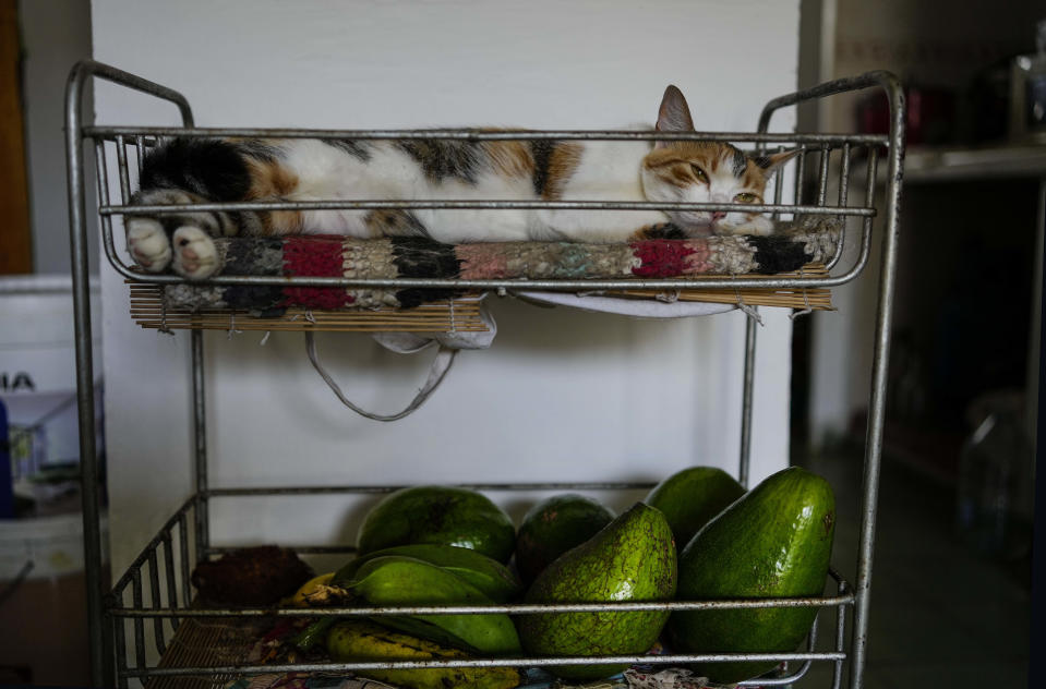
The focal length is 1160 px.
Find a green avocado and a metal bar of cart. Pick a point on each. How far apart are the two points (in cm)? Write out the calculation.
Green avocado: at (601, 581), depth ~ 77.9 cm
Metal bar of cart: at (488, 136), depth ~ 71.9 cm
Offset in the image plane ~ 29.7 cm
Depth offset = 77.9 - 71.9 = 6.0 cm
Distance = sqrt(offset in the image plane**2 + depth offset**2) = sqrt(29.7**2 + 6.0**2) = 30.3 cm
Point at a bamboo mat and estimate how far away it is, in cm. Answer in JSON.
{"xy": [448, 307], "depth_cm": 76.5}
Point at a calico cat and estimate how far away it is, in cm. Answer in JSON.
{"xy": [443, 179], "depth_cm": 86.4}
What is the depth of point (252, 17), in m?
1.03
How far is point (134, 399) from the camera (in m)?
1.06
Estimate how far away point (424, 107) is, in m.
1.05
